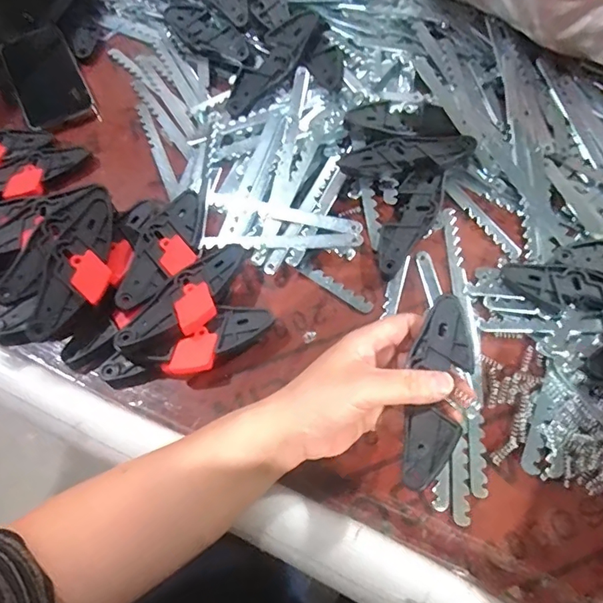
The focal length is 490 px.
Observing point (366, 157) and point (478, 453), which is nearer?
point (478, 453)

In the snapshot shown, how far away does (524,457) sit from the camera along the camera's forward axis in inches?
14.07

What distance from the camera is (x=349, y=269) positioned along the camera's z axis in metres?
0.436

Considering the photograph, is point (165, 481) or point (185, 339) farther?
point (185, 339)

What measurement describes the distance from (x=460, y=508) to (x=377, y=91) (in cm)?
38.7

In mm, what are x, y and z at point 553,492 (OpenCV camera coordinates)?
(184, 139, 356)

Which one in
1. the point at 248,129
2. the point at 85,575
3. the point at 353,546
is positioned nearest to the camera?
the point at 85,575

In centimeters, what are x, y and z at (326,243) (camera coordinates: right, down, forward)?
(2.2, -5.2, 43.1)

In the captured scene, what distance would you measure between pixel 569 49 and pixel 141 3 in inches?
18.70

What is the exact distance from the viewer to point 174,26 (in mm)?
558

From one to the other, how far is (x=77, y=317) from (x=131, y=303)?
4.4 cm

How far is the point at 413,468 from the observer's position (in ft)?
0.994

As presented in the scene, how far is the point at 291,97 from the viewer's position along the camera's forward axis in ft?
1.590

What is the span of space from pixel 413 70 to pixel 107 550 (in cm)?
50.9

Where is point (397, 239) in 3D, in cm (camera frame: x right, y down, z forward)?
(8.5, -5.5, 43.1)

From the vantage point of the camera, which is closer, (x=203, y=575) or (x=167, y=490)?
(x=167, y=490)

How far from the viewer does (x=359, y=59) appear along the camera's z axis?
0.496 meters

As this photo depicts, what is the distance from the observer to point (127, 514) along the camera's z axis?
1.024 ft

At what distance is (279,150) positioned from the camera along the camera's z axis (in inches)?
18.56

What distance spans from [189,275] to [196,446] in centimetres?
15.2

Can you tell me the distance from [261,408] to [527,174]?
1.082 ft

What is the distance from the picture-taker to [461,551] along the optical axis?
0.345m

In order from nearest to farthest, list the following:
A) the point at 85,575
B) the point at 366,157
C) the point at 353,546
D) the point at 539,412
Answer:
the point at 85,575 < the point at 353,546 < the point at 539,412 < the point at 366,157
